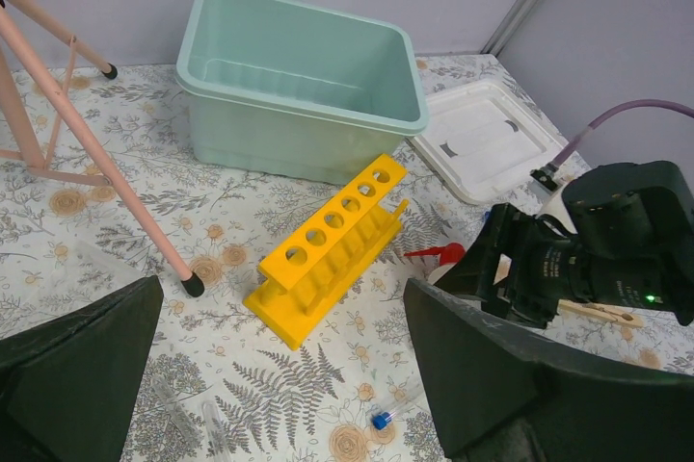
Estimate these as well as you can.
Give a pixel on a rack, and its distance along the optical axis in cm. (330, 245), 41.9cm
